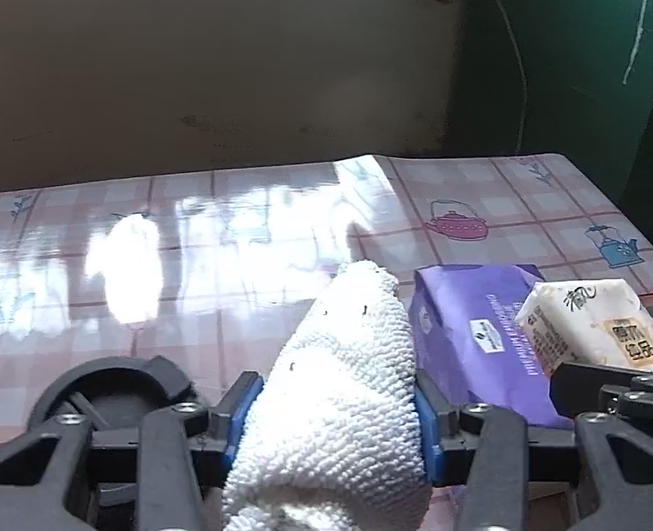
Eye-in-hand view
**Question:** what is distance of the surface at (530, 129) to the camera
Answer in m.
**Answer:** 0.920 m.

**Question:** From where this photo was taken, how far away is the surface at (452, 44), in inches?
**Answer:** 42.6 in.

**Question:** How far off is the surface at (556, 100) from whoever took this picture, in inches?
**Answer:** 32.7 in.

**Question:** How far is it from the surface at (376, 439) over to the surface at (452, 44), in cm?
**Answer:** 113.8 cm.

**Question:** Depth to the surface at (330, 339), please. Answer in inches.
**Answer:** 5.2 in.

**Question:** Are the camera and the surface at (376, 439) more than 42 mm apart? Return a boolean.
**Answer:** True

